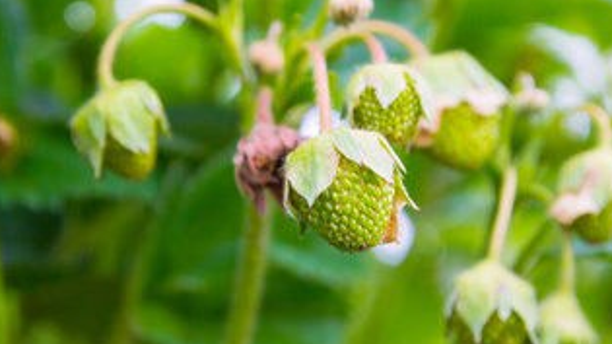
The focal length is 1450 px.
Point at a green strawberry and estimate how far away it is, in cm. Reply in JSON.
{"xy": [346, 189], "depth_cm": 20.0}
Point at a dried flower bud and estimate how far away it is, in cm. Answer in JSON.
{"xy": [265, 154], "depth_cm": 20.8}
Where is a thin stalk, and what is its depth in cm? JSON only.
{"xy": [144, 14], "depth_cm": 22.9}
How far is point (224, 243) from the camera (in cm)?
28.4
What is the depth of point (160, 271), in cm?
27.9
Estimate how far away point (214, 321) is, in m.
0.302
